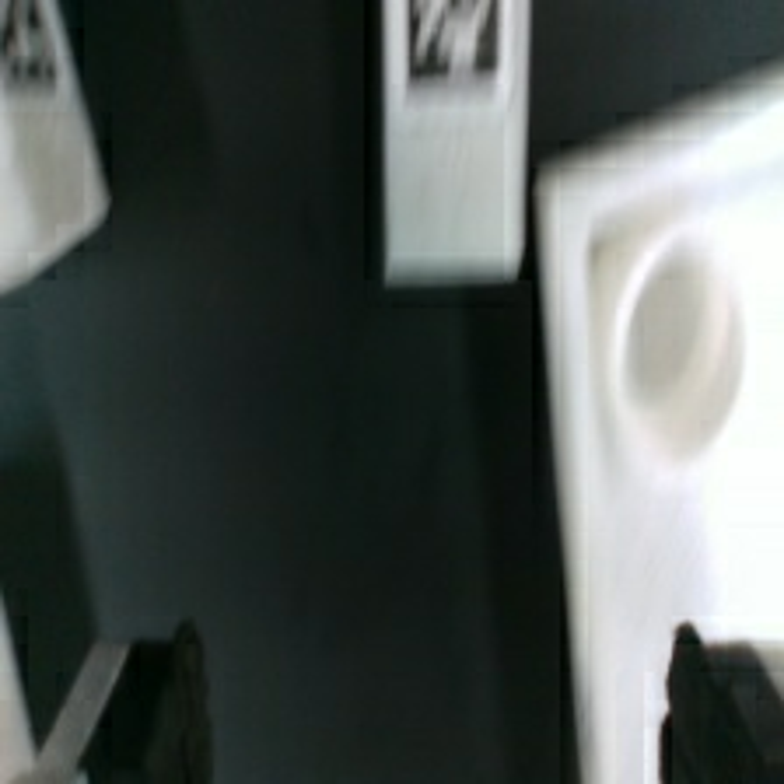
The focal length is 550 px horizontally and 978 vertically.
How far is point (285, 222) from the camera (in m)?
0.159
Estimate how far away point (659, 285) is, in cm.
14.9
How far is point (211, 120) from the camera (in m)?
0.157
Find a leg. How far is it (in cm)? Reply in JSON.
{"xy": [456, 141], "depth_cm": 12.3}
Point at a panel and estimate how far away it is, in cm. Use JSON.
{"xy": [666, 526], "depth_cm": 15.9}
